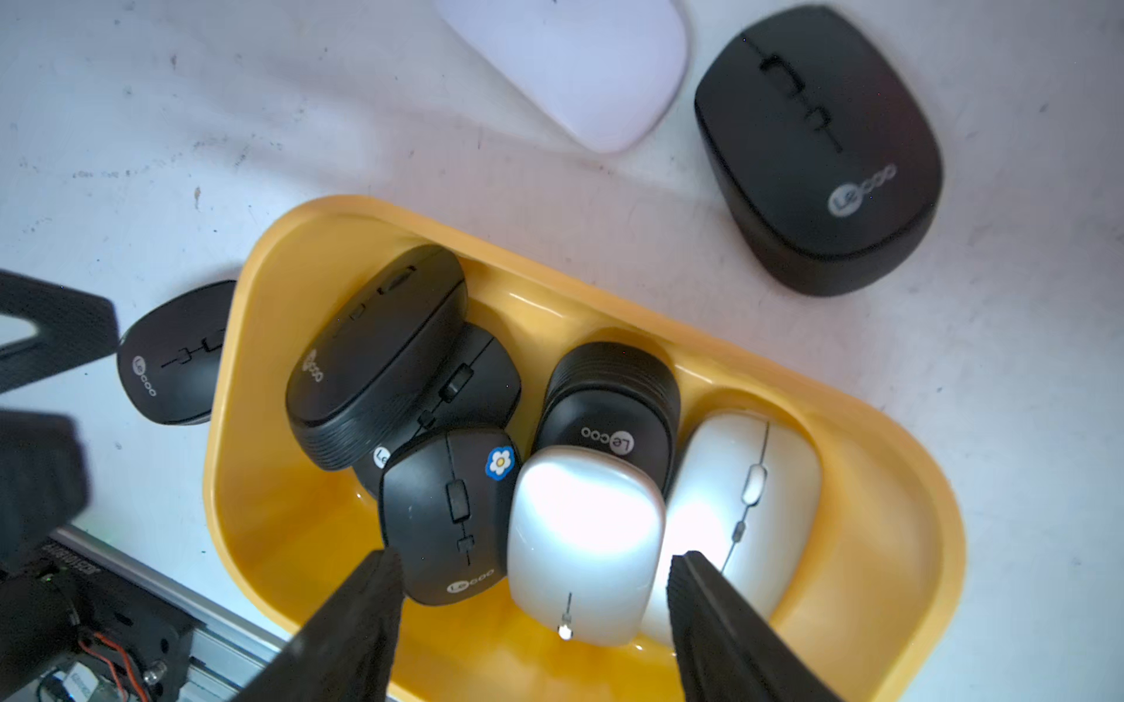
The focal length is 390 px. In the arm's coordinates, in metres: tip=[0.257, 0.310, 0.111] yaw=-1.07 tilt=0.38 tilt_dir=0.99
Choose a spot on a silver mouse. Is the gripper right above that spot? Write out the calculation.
Silver mouse: at (583, 536)
Where the gripper would land: (574, 476)
Error right in the image ~ 0.004 m
Error up in the image ~ -0.022 m
Image right, in the arm's axes = (cos(yaw), sin(yaw)) = (cos(-1.07), sin(-1.07)) = (0.480, -0.877)
Image up, in the arm's axes = (-sin(yaw), cos(yaw)) = (0.877, 0.480)
Move = error right * image right + error up * image up = 0.004 * (0.480, -0.877) + (-0.022) * (0.877, 0.480) = (-0.017, -0.014) m
New position = tip + move = (0.257, 0.310) + (-0.017, -0.014) = (0.240, 0.296) m
Distance to move = sqrt((-0.017)**2 + (-0.014)**2) = 0.022 m
Lined up (within 0.02 m)? 0.022 >= 0.02, so no
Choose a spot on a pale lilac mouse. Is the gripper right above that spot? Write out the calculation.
Pale lilac mouse: at (578, 67)
Where the gripper would land: (574, 476)
Error right in the image ~ -0.006 m
Error up in the image ~ 0.154 m
Image right, in the arm's axes = (cos(yaw), sin(yaw)) = (cos(-1.07), sin(-1.07)) = (0.480, -0.877)
Image up, in the arm's axes = (-sin(yaw), cos(yaw)) = (0.877, 0.480)
Move = error right * image right + error up * image up = -0.006 * (0.480, -0.877) + 0.154 * (0.877, 0.480) = (0.132, 0.079) m
New position = tip + move = (0.257, 0.310) + (0.132, 0.079) = (0.389, 0.389) m
Distance to move = sqrt(0.132**2 + 0.079**2) = 0.154 m
Lined up (within 0.02 m)? 0.154 >= 0.02, so no
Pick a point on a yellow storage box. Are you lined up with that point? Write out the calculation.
Yellow storage box: at (274, 486)
Where the gripper would land: (574, 476)
Error right in the image ~ -0.138 m
Error up in the image ~ -0.019 m
Image right, in the arm's axes = (cos(yaw), sin(yaw)) = (cos(-1.07), sin(-1.07)) = (0.480, -0.877)
Image up, in the arm's axes = (-sin(yaw), cos(yaw)) = (0.877, 0.480)
Move = error right * image right + error up * image up = -0.138 * (0.480, -0.877) + (-0.019) * (0.877, 0.480) = (-0.083, 0.112) m
New position = tip + move = (0.257, 0.310) + (-0.083, 0.112) = (0.174, 0.422) m
Distance to move = sqrt((-0.083)**2 + 0.112**2) = 0.139 m
Lined up (within 0.02 m)? 0.139 >= 0.02, so no
